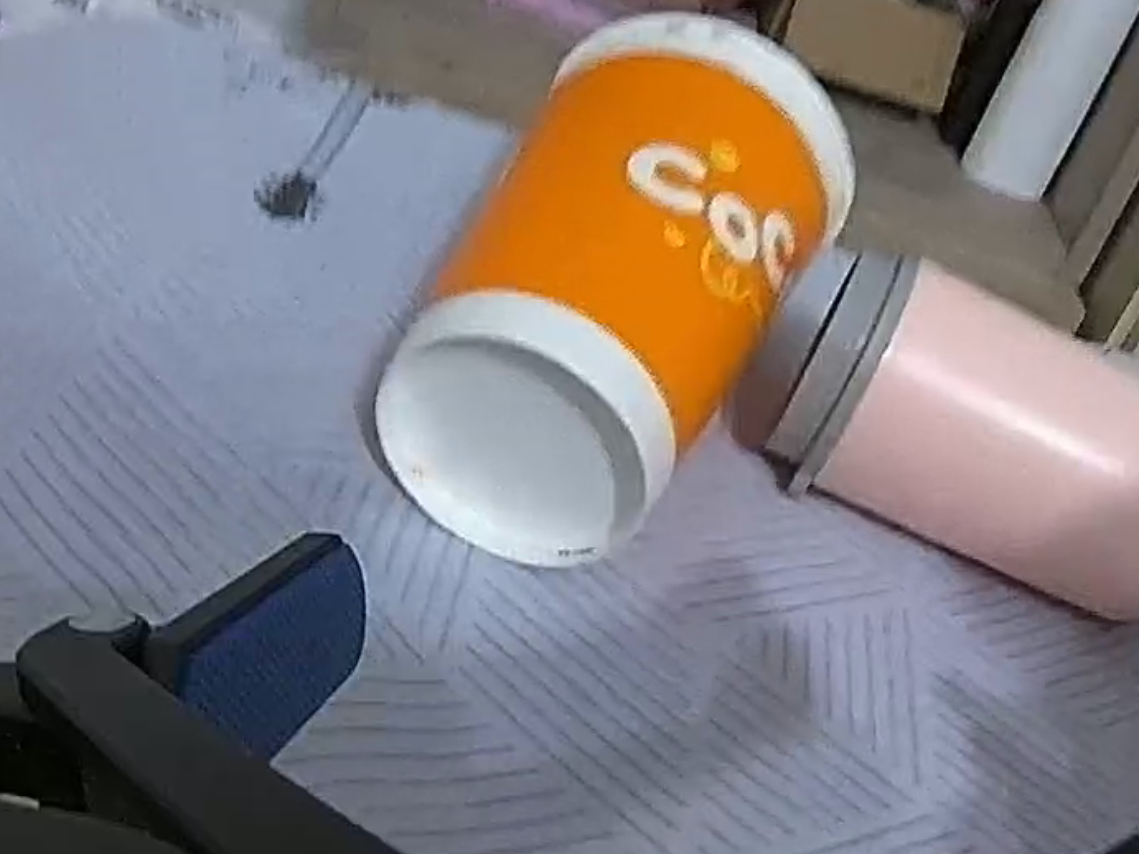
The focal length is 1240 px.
Q: Within the frame, could more equal-width items be lined up side by side to the right of the pink tumbler than to its left?
A: No
Q: If this image were rotated a full 360 degrees, on which side of the pink tumbler would the orange paper cup be, right or left?
A: Left
Q: If the camera photo were rotated 360 degrees, which side of the orange paper cup would the paper roll appear on: left or right?
A: Right
Q: Would turning the camera right swing it away from or toward the paper roll?
A: Toward
Q: Making a collage where they overlap and the real depth order is kept, which of the orange paper cup or the paper roll goes behind?
A: The paper roll
